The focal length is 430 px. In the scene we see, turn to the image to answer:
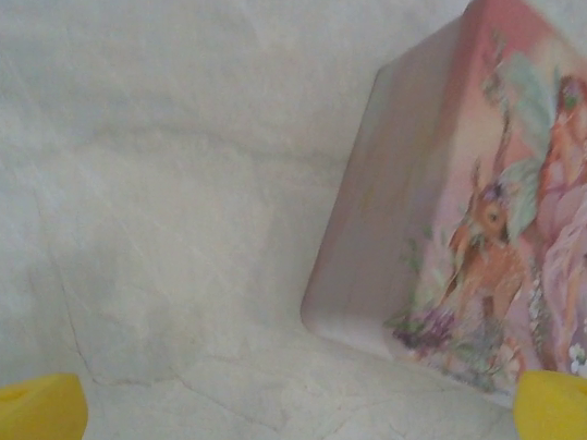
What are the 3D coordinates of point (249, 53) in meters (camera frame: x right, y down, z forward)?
(-0.023, -0.089, 0.231)

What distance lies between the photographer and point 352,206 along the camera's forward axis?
224 millimetres

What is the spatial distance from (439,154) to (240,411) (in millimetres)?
151

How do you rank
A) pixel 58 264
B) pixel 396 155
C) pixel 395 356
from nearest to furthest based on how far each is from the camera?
pixel 395 356 < pixel 58 264 < pixel 396 155

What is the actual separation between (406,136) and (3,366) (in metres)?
0.198

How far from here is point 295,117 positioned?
9.43 inches

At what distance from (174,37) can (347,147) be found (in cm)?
11.0

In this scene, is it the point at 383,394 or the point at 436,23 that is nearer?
the point at 383,394

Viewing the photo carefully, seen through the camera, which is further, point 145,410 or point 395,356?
point 145,410

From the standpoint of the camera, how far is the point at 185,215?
0.676ft

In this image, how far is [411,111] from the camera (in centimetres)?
21.0

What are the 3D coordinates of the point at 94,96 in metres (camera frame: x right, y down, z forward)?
(-0.090, -0.056, 0.194)

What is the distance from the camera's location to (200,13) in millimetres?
221

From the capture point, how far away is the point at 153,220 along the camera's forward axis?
19.9 centimetres

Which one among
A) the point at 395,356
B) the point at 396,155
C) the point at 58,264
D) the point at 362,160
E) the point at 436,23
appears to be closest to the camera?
the point at 395,356

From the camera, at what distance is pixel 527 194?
18.7 centimetres

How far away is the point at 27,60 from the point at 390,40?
0.672 feet

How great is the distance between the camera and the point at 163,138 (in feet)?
0.674

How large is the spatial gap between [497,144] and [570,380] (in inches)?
4.83

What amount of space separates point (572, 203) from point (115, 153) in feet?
0.709

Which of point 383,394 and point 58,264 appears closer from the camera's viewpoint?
point 58,264

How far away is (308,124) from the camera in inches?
9.56

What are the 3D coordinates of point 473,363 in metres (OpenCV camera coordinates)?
(0.069, 0.055, 0.162)
